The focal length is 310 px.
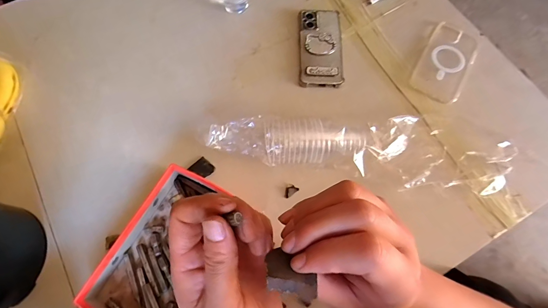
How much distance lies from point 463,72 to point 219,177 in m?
0.453

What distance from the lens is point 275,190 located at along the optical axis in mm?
469

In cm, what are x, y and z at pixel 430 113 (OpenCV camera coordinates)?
(25.6, -6.7, 51.4)

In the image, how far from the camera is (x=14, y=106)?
500 mm

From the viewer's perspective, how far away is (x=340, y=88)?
1.722ft

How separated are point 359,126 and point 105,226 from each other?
15.70 inches

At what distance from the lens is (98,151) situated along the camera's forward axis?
0.485 m

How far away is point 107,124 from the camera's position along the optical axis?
1.646ft

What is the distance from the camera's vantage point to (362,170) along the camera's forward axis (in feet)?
1.454

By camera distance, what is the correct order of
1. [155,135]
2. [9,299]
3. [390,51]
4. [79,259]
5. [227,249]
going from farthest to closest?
1. [390,51]
2. [155,135]
3. [79,259]
4. [9,299]
5. [227,249]

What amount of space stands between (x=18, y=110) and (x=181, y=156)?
28.5cm

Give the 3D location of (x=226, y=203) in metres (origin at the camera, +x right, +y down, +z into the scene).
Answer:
(-0.030, 0.031, 0.193)

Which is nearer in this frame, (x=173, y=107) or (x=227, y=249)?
(x=227, y=249)

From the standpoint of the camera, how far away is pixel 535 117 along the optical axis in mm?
541

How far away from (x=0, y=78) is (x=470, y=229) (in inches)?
30.28

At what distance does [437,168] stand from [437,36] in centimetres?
27.1

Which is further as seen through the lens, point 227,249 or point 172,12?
point 172,12

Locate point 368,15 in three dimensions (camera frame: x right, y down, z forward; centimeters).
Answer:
(17.9, -26.2, 59.3)

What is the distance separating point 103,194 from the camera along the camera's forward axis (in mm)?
459

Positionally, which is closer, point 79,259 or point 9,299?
point 9,299

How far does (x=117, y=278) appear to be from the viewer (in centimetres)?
42.1

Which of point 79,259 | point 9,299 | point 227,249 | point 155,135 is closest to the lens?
point 227,249
